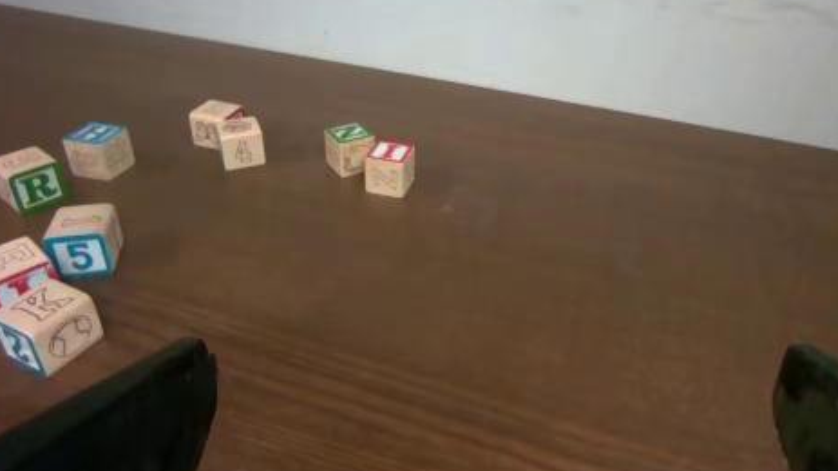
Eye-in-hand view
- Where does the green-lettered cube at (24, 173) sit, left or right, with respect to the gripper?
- Left, as far as I can tell.
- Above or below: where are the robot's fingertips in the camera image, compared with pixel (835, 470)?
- The robot's fingertips appear above pixel (835, 470) in the camera image.
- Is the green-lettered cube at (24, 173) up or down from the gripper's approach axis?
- You'd move down.
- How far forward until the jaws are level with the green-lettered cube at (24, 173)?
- About 10.5 inches, forward only.
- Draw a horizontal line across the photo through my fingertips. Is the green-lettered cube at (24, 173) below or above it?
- In the photo, the green-lettered cube at (24, 173) is above the fingertips.
